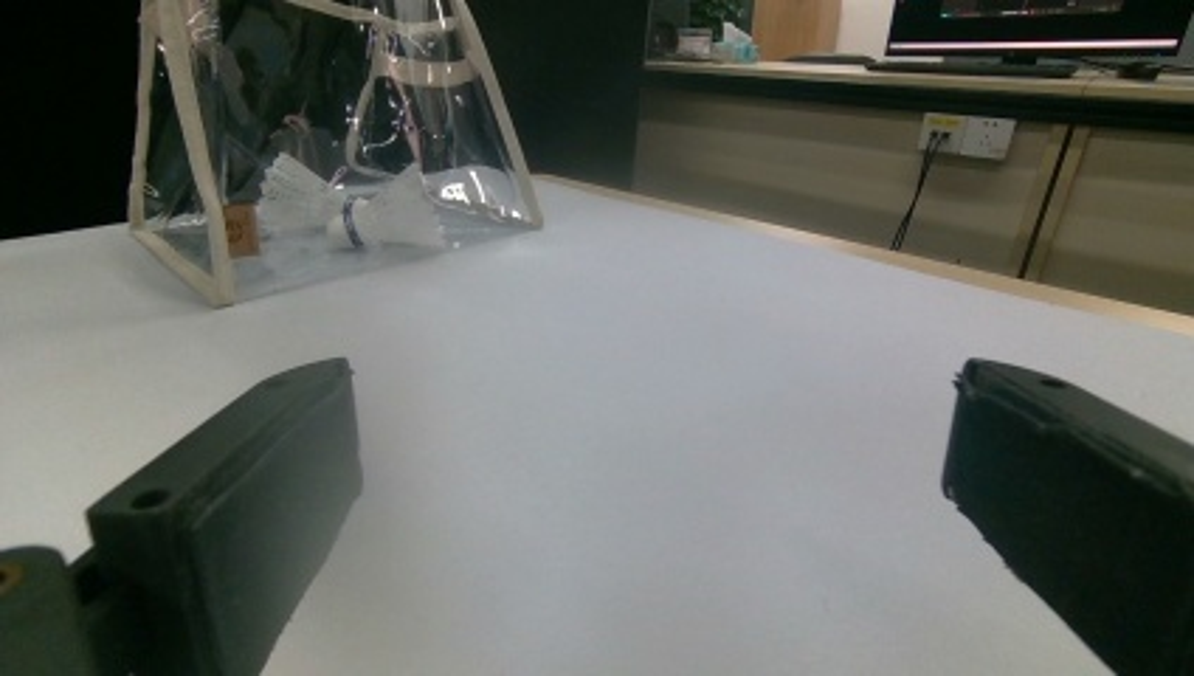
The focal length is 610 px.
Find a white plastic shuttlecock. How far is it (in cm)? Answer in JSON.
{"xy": [387, 218], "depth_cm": 43.3}
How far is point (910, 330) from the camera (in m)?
0.334
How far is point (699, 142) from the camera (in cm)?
154.8
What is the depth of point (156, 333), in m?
0.327
